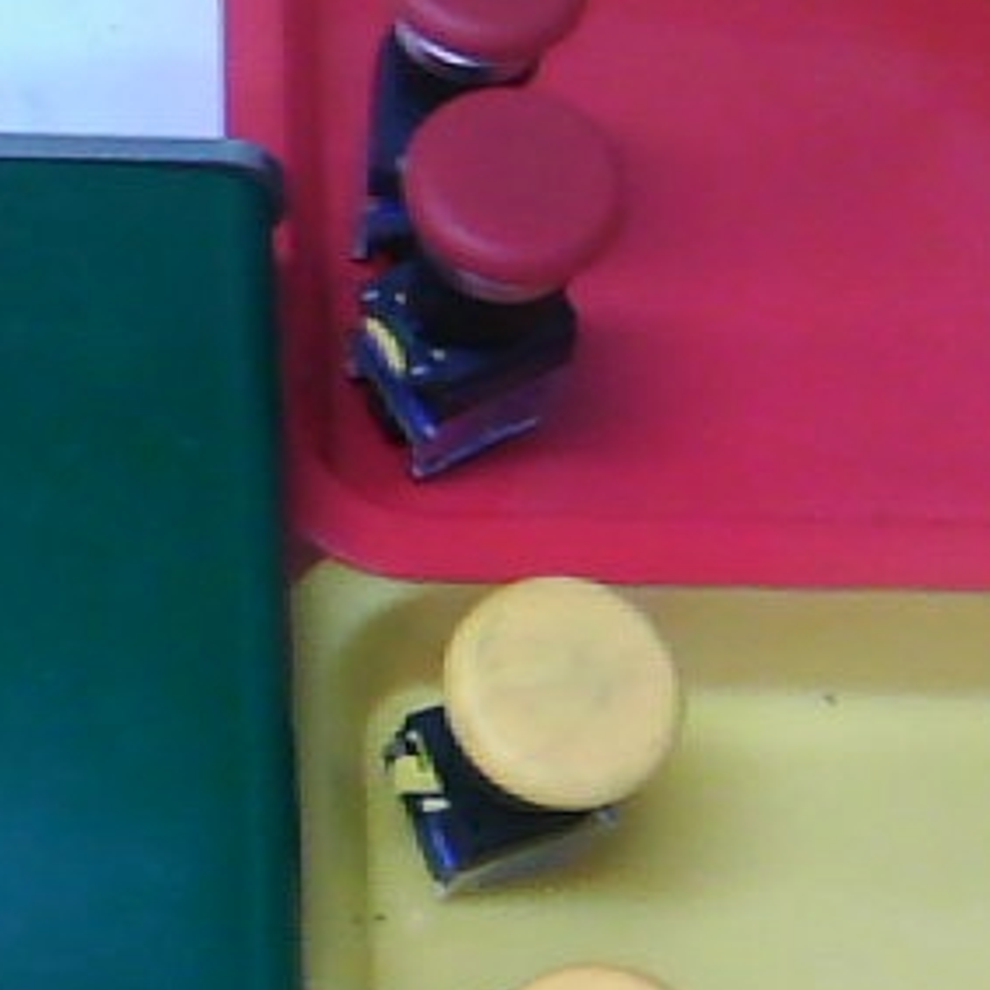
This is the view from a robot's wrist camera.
Measure the red button at (508,173) to the red tray at (981,295), straight line. Answer in centimetres. Leave out the unit.
14.9
What gripper opening do I need for the red button at (508,173)? Answer in centimetres. Leave out the unit.
3.6
When you look at this photo, can you tell me which of the two, the red tray at (981,295) or the red button at (508,173), is positioned farther away from the camera that took it?
red tray
